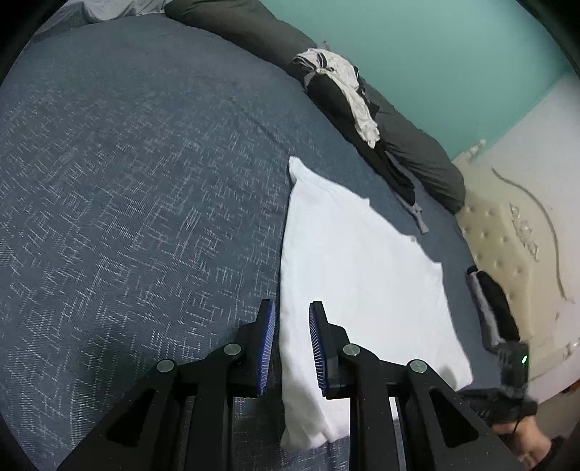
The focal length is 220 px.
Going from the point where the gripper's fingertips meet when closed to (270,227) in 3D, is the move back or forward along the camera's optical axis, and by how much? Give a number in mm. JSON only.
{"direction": "forward", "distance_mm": 71}

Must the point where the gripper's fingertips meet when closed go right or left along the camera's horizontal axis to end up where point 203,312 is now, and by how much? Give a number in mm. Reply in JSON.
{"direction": "left", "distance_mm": 54}

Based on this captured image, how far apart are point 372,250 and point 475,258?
1.042 metres

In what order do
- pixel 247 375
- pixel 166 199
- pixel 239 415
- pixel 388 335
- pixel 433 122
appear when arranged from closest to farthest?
pixel 247 375, pixel 239 415, pixel 166 199, pixel 388 335, pixel 433 122

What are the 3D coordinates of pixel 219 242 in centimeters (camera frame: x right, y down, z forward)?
(-5.4, -0.3, 16.0)

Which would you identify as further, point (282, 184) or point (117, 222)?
point (282, 184)

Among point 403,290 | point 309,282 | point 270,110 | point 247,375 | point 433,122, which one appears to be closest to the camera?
point 247,375

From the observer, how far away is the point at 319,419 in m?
0.118

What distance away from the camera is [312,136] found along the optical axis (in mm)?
400

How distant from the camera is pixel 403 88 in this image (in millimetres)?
839

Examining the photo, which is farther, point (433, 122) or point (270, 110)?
point (433, 122)

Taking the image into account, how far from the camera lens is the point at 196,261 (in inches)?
5.56

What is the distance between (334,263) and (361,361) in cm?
16.4

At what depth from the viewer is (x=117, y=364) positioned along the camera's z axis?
0.255 feet

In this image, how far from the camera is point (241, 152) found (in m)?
0.232

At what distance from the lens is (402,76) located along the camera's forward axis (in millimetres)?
786

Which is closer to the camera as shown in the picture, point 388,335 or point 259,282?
point 259,282

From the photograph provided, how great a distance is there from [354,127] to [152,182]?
625 mm

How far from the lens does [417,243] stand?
43.4cm

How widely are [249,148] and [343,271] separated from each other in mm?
179

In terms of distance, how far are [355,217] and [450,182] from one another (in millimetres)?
1044

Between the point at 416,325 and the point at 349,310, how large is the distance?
0.514 ft

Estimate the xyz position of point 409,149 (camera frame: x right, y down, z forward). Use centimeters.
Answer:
(53.5, -43.9, 84.0)

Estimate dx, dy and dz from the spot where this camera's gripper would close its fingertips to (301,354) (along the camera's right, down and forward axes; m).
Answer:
(0.007, 0.043, 0.018)

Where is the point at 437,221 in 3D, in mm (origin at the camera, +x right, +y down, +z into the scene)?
(597, -104, 765)

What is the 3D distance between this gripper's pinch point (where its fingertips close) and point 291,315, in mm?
37

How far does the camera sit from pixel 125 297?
0.100 metres
